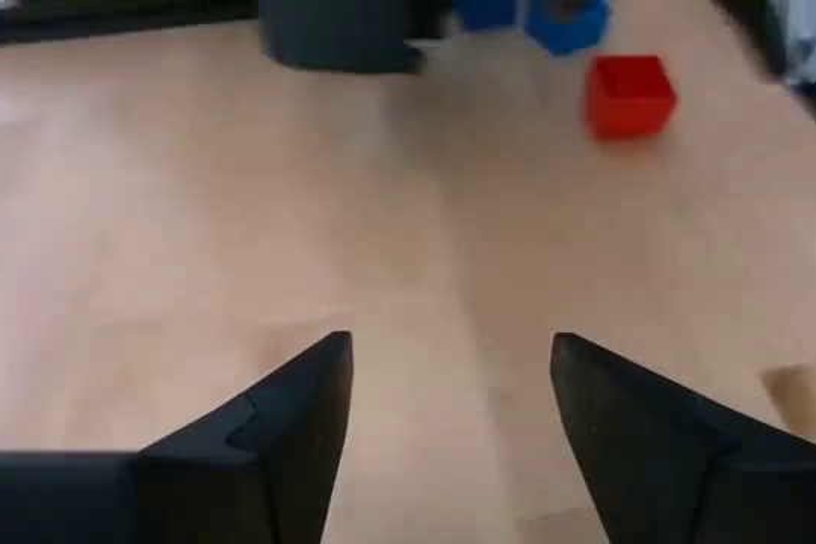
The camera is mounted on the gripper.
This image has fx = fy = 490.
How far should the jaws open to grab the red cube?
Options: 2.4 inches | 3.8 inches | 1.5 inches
1.5 inches
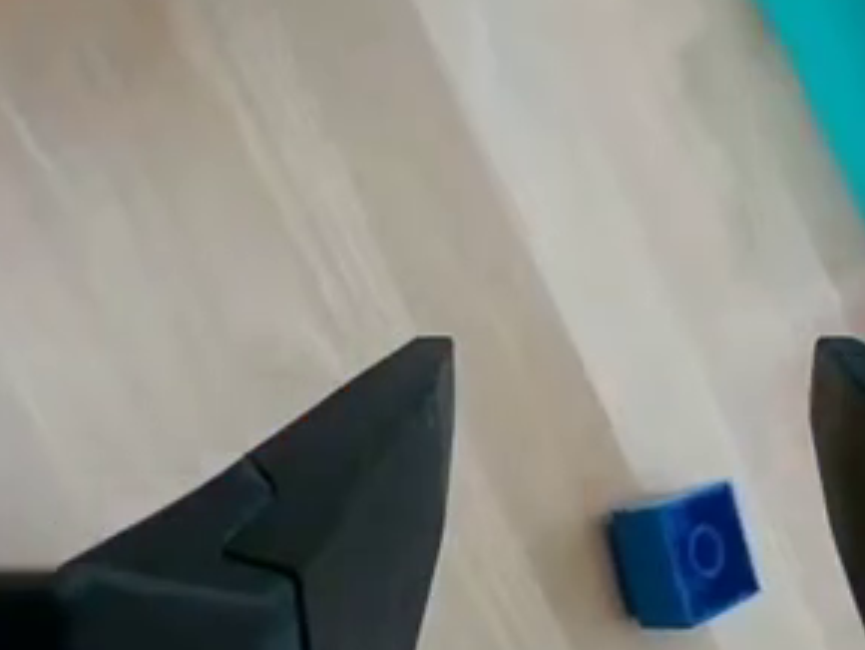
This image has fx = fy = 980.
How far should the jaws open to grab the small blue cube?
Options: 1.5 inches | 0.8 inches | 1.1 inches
1.5 inches
